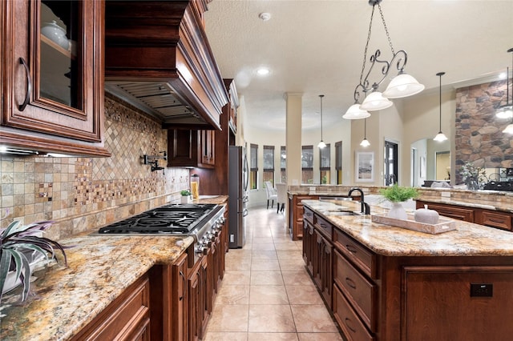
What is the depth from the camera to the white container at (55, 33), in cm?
85.4
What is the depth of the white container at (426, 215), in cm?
158.7
